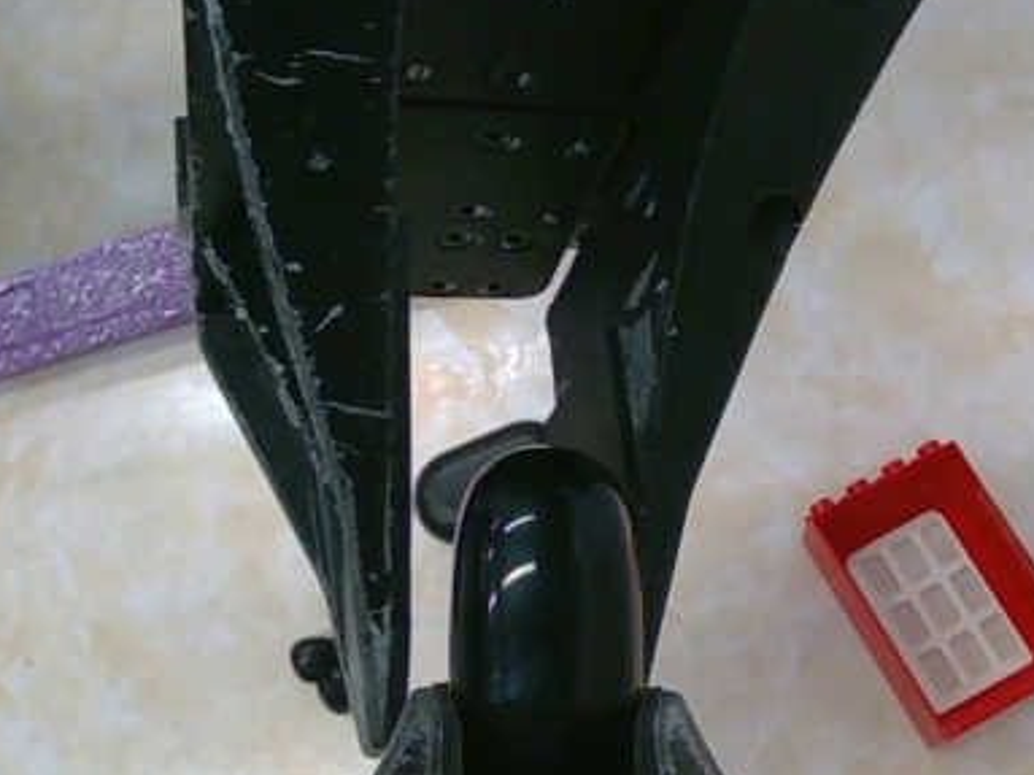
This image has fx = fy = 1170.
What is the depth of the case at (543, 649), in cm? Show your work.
Actual size ≈ 2.2 cm
Endpoints: (451, 663), (641, 636)
Size in pixels = sqrt((641 - 451)^2 + (663 - 636)^2) = 192 px
Depth = focal length * actual size / size in pixels = 1170 * 2.2 / 192 = 13.4 cm
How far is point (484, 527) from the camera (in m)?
0.14
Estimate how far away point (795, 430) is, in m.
0.48
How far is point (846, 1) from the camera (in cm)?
13.1
